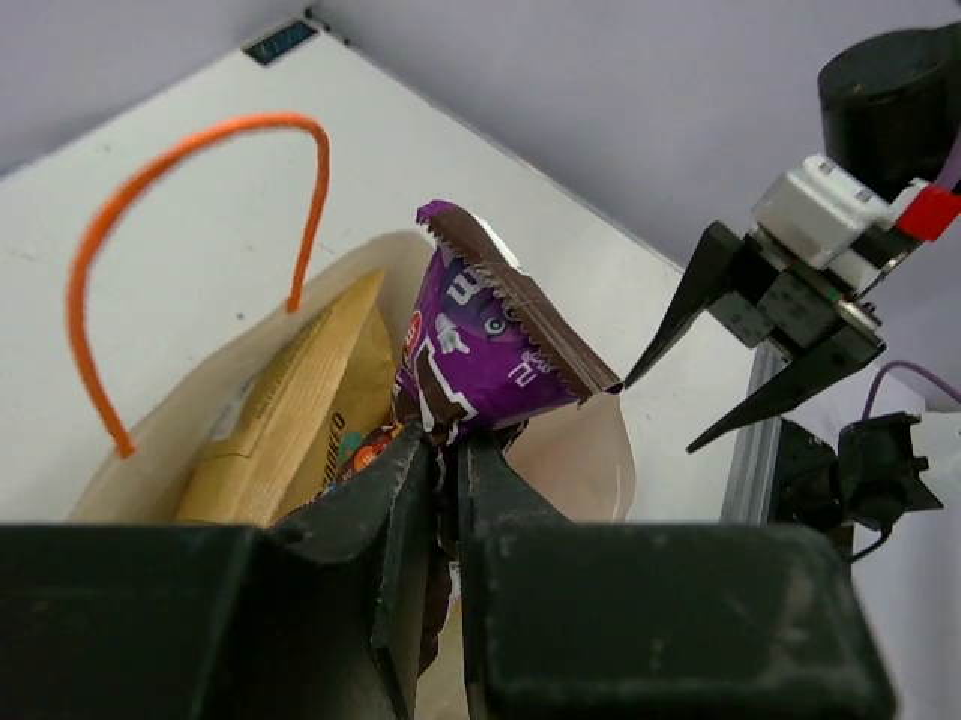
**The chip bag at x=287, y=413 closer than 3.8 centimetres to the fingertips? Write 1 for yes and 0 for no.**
0

